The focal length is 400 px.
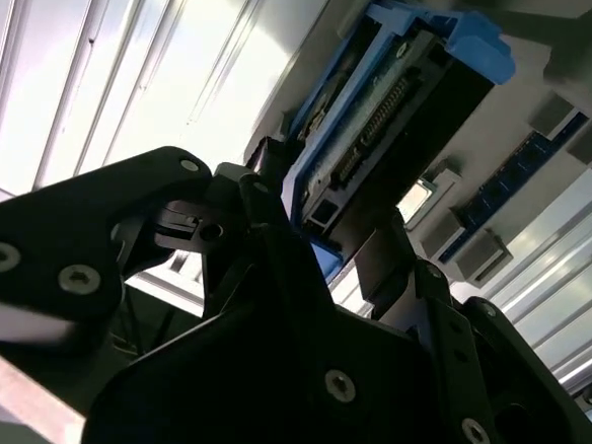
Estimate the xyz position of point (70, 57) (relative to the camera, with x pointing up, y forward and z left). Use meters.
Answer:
(0.107, 0.256, 0.146)

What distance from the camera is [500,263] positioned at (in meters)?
0.291

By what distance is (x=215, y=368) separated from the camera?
0.066 m

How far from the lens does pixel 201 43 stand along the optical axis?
248 mm

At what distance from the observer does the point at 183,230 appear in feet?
0.337

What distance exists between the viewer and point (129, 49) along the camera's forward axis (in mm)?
252

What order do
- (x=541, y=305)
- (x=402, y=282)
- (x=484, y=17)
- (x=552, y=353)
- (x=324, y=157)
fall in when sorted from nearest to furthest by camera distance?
(x=484, y=17) → (x=402, y=282) → (x=324, y=157) → (x=541, y=305) → (x=552, y=353)

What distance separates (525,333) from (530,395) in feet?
1.058

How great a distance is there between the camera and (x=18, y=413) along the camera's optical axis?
62mm

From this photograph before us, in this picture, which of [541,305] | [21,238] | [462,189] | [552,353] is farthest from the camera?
[552,353]

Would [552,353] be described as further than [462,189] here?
Yes

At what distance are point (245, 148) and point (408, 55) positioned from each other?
18.2 centimetres

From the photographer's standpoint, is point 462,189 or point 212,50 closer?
point 212,50

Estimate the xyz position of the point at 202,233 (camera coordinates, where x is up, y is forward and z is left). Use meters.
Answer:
(-0.003, 0.107, 0.025)

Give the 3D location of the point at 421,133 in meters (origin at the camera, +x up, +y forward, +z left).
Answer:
(0.025, 0.113, -0.035)

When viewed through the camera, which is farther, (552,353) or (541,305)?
(552,353)

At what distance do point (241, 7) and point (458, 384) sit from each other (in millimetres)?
235

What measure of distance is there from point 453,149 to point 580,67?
0.158 metres

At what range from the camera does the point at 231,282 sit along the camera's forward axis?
0.095 meters

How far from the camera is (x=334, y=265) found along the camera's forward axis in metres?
0.131

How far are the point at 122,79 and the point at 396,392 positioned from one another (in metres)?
0.262

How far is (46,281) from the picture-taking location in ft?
0.203

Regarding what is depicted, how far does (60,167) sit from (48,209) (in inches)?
10.31
